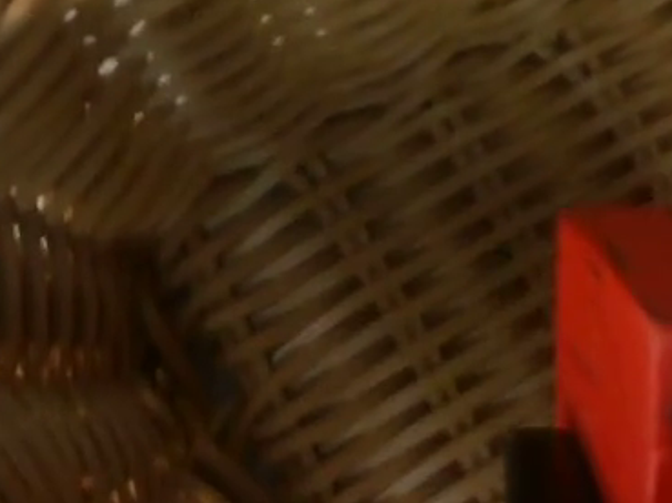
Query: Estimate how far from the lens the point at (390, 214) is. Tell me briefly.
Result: Maybe 177 millimeters.
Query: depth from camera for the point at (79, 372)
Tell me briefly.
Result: Estimated at 154 millimeters.
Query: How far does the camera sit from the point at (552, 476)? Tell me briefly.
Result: The depth is 103 millimeters.
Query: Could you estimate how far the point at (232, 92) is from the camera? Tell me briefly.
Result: 160 millimeters.
